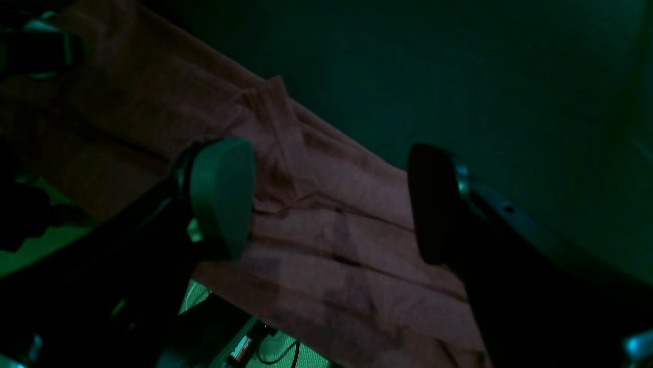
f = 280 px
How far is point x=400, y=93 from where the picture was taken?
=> ~23.6 centimetres
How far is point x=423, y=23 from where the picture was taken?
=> ~24.2 centimetres
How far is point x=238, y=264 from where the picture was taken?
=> ~21.7 centimetres
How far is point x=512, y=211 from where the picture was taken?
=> ~6.8 centimetres
